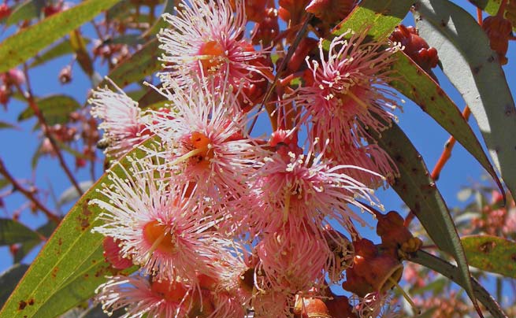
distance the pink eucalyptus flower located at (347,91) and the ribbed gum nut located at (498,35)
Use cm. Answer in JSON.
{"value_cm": 5.0}
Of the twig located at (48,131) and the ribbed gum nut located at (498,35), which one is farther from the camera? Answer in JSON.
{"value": "twig"}
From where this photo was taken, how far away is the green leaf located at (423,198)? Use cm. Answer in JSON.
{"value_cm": 24.2}
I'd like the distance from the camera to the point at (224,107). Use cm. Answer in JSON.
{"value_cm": 23.1}
